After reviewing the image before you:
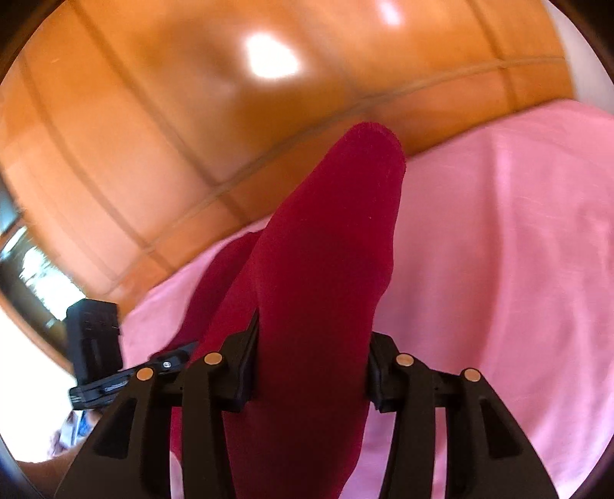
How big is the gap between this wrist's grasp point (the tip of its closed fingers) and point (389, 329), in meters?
0.134

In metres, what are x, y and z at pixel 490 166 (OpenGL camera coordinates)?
(0.284, 0.139, -0.256)

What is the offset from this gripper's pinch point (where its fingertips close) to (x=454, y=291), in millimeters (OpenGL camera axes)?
(151, 1, -74)

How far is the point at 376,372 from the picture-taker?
7.6 centimetres

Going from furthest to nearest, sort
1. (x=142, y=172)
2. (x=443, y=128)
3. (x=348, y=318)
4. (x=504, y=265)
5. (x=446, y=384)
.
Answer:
(x=142, y=172) > (x=443, y=128) > (x=504, y=265) > (x=348, y=318) > (x=446, y=384)

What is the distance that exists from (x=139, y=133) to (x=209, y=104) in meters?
0.200

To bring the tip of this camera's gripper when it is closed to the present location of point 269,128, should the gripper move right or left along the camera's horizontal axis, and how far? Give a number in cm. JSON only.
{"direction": "left", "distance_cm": 6.9}

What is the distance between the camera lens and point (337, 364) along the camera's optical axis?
0.082 meters

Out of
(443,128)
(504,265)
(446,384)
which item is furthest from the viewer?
(443,128)

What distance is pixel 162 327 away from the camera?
1.746 feet

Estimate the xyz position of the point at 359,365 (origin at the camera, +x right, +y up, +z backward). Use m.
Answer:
(0.022, -0.043, -0.084)

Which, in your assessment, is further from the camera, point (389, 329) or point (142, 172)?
point (142, 172)

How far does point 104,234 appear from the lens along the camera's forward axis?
0.626 metres

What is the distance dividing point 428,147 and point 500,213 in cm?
26.9

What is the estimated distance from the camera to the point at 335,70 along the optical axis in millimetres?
323

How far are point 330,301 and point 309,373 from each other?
30 mm

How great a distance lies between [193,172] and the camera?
48.8 cm

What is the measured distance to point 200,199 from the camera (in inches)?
21.24

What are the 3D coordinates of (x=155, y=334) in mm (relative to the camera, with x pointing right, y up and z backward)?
(-408, -213, -533)

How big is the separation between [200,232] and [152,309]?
1.064ft

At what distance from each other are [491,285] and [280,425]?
0.225 m

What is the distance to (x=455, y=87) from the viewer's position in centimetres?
30.3

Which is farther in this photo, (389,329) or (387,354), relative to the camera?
(389,329)

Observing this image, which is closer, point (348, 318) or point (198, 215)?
point (348, 318)

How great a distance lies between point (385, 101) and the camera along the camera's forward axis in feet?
1.173

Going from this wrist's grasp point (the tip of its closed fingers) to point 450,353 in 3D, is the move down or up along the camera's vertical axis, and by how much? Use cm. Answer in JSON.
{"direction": "down", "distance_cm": 5.0}

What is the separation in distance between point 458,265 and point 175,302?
0.626 m
